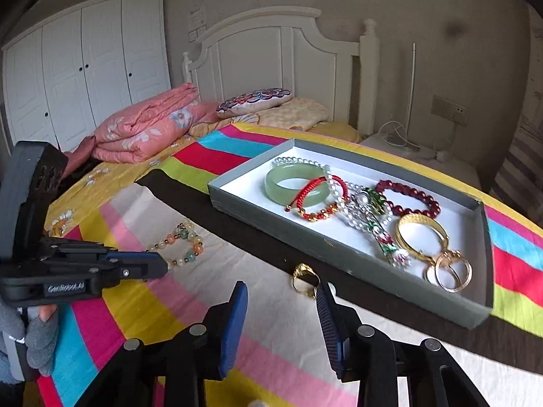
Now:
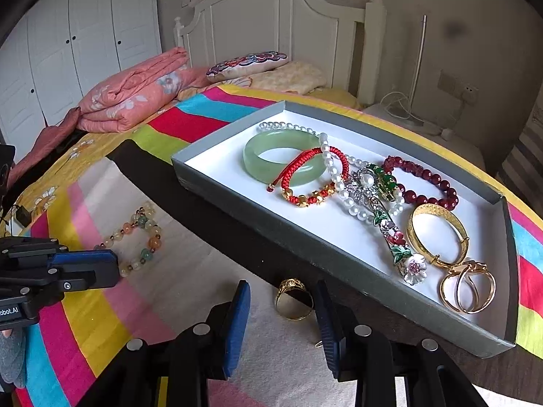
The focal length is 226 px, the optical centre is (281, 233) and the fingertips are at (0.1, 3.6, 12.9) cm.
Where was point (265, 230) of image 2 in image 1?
[285, 238]
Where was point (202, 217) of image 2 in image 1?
[235, 230]
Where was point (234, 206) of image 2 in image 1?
[260, 220]
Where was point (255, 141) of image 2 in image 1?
[273, 173]
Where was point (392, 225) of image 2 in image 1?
[382, 231]
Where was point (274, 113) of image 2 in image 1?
[285, 149]
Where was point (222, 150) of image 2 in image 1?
[247, 180]
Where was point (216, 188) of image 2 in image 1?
[247, 207]
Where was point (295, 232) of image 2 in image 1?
[309, 235]
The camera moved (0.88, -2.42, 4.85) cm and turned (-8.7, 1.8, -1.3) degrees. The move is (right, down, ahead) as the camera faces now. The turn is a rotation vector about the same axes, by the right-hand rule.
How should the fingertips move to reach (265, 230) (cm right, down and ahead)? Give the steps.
In image 1: (285, 238)
Lens distortion: small
Without the rotation = (285, 238) rotated by (8.7, -1.8, 1.3) degrees = (278, 204)
Parallax in y = 204 - 230 = -26 px
Pixels from centre = 204 - 233 = -29 px
Depth = (focal length · move down - pixels from centre · move ahead) / parallax = (226 · (-2.42) - (-29) · 4.85) / (-26) = (-546.92 - (-140.65)) / (-26) = -406.27 / (-26) = 15.6 cm
Right of the camera = (x - centre x) · depth / focal length = (265 - 281) · 15.6 / 226 = -1.1 cm
Down from the camera = (y - centre y) · depth / focal length = (230 - 233) · 15.6 / 226 = -0.2 cm
From the fingertips = (right, down, depth) - fingertips = (-1.1, -0.2, 15.6) - (0.1, 3.6, 12.9) = (-1.2, -3.8, 2.7) cm
Between the fingers? no
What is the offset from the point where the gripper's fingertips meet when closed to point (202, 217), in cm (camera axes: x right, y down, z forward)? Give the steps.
In image 1: (235, 230)
Lens distortion: too large to triangulate
Depth ≈ 16.9 cm
Right of the camera ≈ -6.2 cm
Down from the camera ≈ -1.3 cm
From the fingertips = (right, down, depth) - fingertips = (-6.2, -1.3, 16.9) - (0.1, 3.6, 12.9) = (-6.3, -4.9, 4.0) cm
Between the fingers? no
